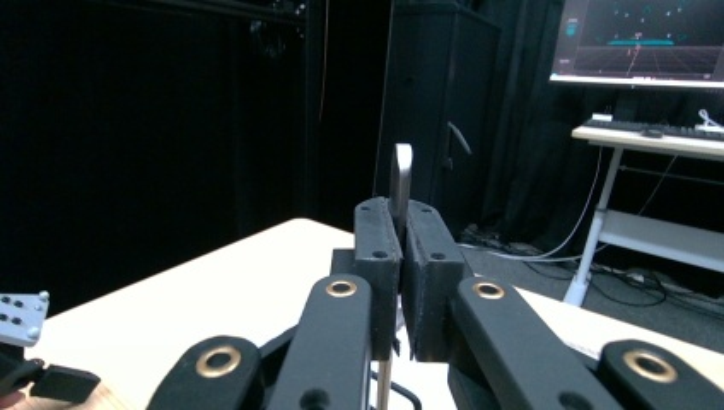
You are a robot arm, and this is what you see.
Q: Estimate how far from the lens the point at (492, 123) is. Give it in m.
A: About 1.986 m
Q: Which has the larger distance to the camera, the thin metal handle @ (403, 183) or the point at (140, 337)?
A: The point at (140, 337)
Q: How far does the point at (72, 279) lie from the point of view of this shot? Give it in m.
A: About 1.107 m
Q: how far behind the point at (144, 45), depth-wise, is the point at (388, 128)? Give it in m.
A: About 0.462 m
